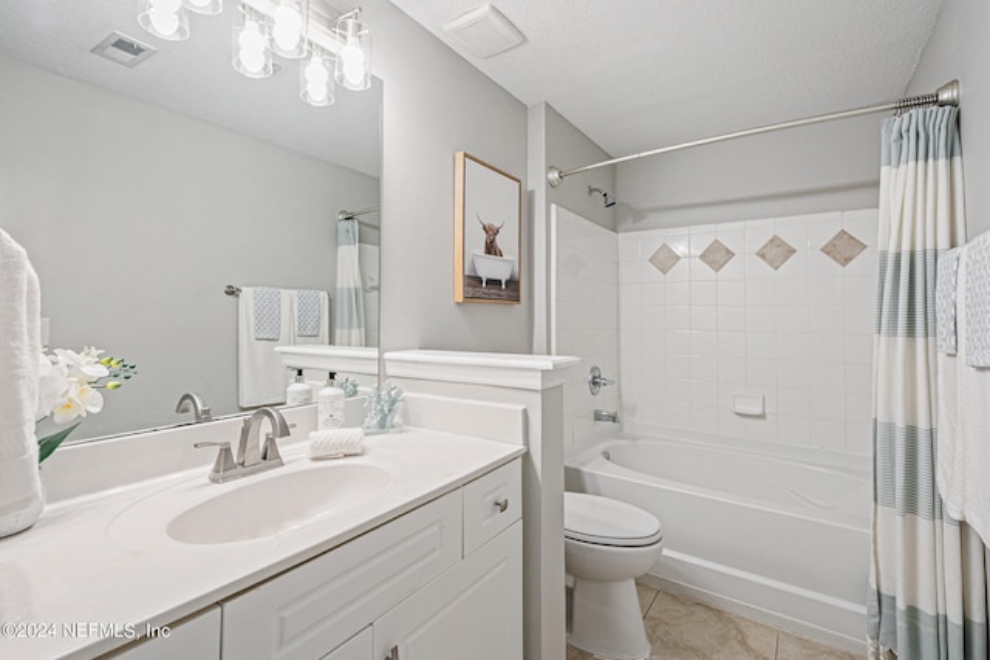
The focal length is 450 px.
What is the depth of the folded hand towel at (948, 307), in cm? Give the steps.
Endpoints: (950, 249), (944, 354)
True span ≈ 31.0 cm
Span in the image = √((950 − 944)² + (354 − 249)²) = 105 px
Distance = focal length × true span ÷ span in the image = 450 × 31.0 ÷ 105 = 132.9 cm
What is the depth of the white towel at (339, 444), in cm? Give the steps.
Endpoints: (308, 446), (364, 440)
True span ≈ 14.7 cm
Span in the image = √((364 − 308)² + (446 − 440)²) = 56 px
Distance = focal length × true span ÷ span in the image = 450 × 14.7 ÷ 56 = 118.1 cm
